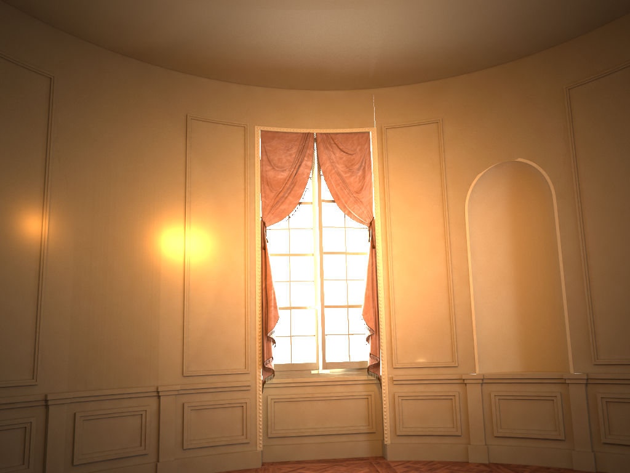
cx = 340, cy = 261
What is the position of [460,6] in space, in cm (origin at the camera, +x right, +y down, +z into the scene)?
(111, -235, 503)

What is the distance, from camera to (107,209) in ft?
17.4

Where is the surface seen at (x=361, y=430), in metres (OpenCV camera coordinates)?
(0.24, 1.89, 6.11)

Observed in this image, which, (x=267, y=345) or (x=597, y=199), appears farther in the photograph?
(x=267, y=345)

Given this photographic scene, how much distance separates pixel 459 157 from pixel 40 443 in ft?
16.3

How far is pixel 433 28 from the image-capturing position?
5350 mm

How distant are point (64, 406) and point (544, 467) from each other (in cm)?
446

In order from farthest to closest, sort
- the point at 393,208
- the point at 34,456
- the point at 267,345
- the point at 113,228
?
1. the point at 393,208
2. the point at 267,345
3. the point at 113,228
4. the point at 34,456

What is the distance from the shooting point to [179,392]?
18.0 ft

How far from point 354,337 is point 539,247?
2.30 metres

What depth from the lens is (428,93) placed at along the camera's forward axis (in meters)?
6.40

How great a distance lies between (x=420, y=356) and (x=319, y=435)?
1432 mm

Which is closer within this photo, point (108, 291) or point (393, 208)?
point (108, 291)

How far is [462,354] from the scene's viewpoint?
5.84 meters

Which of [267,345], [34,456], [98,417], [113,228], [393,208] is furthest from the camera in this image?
[393,208]

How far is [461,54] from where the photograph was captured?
230 inches

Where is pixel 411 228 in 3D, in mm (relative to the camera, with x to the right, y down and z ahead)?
(809, -374, 6206)

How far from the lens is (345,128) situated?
648cm

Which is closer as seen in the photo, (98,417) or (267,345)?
(98,417)

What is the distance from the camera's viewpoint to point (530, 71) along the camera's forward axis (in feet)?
19.3

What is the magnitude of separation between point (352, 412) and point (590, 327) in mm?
2666

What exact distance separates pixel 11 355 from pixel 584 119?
18.6 ft

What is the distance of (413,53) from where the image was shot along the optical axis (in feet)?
19.1
